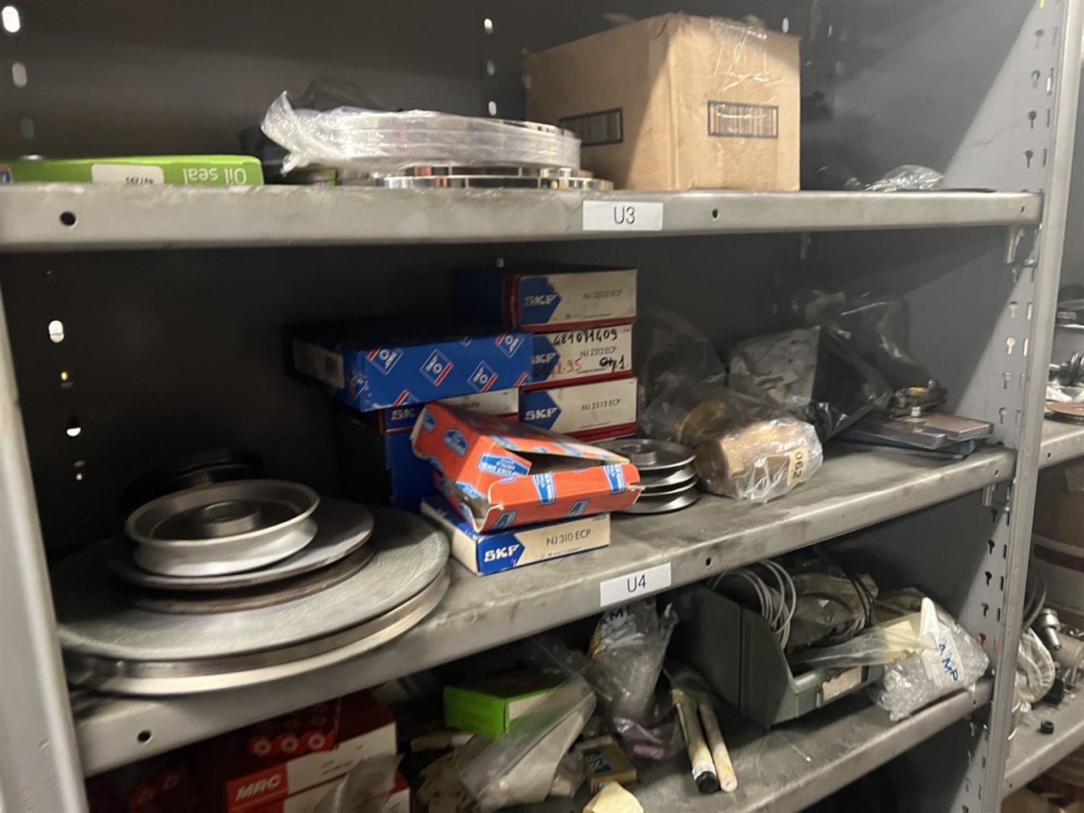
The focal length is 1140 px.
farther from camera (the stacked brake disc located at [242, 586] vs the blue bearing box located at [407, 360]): the blue bearing box
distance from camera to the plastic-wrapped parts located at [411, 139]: 884 mm
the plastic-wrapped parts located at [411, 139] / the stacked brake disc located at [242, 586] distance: 369 mm
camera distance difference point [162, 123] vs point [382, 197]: 243 mm
